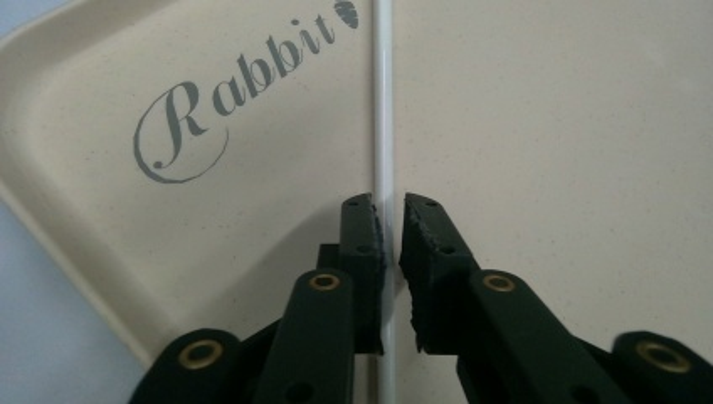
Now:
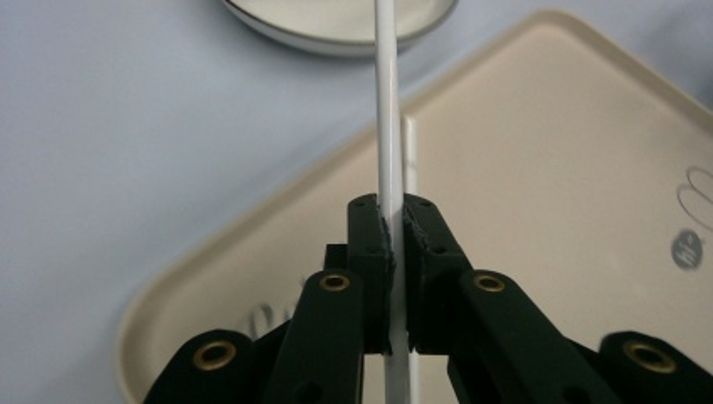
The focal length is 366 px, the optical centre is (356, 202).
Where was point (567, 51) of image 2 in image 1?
out of view
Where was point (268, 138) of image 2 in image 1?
out of view
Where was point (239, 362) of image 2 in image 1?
on the gripper
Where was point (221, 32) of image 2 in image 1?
out of view
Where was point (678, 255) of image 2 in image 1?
out of view
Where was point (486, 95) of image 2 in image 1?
out of view
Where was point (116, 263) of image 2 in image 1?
out of view
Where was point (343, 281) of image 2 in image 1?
on the gripper
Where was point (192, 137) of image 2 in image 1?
out of view
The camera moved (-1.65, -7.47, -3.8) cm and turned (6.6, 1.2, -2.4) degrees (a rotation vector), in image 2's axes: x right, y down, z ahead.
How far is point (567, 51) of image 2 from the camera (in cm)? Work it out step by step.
Match in image 1: out of view, so can't triangulate
Estimated depth ~ 29.0 cm
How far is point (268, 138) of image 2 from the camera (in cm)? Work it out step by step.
Match in image 1: out of view, so can't triangulate
Estimated depth ~ 21.1 cm
